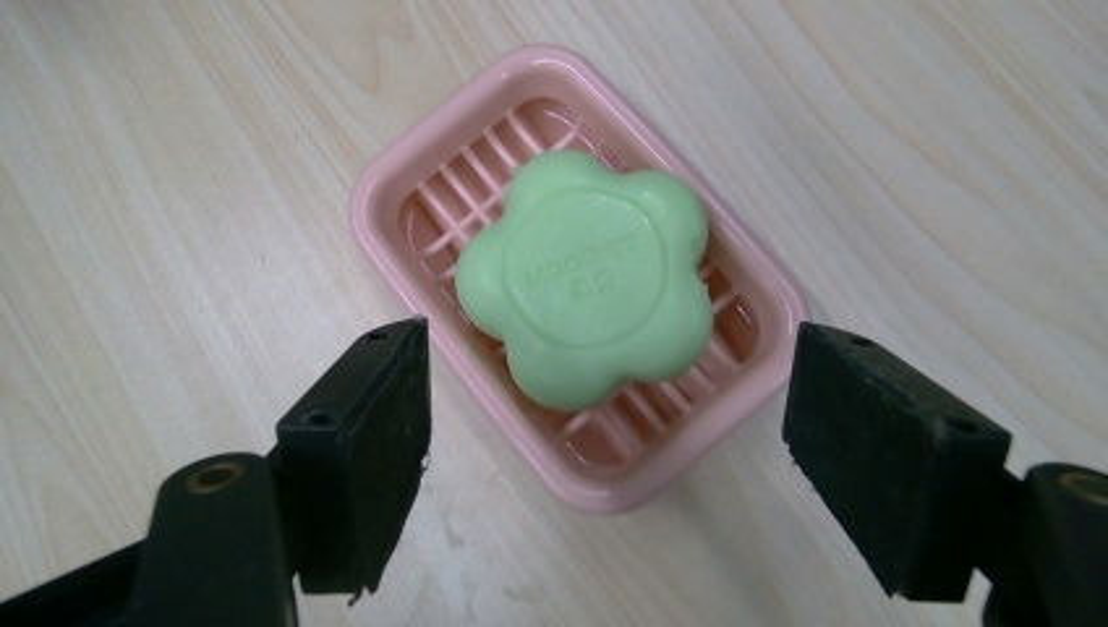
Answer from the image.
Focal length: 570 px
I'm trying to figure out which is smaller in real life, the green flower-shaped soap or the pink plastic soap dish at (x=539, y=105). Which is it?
green flower-shaped soap
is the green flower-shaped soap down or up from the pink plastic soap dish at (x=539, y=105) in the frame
down
